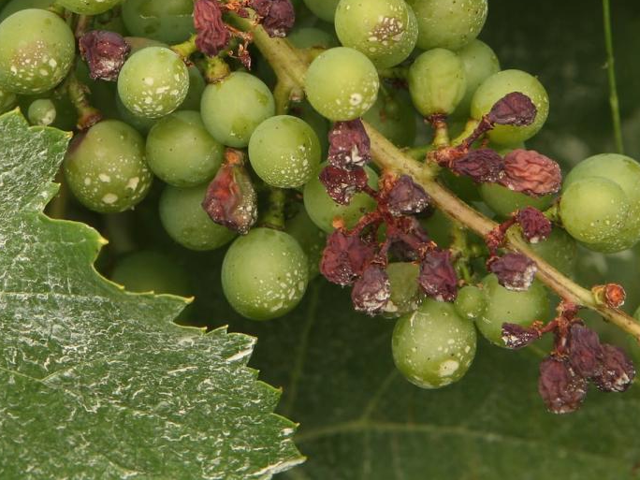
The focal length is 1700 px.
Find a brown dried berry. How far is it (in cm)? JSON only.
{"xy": [232, 195], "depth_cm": 24.7}
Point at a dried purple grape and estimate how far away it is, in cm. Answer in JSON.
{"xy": [560, 385], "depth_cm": 23.6}
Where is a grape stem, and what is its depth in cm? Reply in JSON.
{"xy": [379, 142], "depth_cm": 24.6}
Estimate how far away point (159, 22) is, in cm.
26.0
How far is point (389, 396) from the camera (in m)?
0.322
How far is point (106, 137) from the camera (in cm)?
25.3
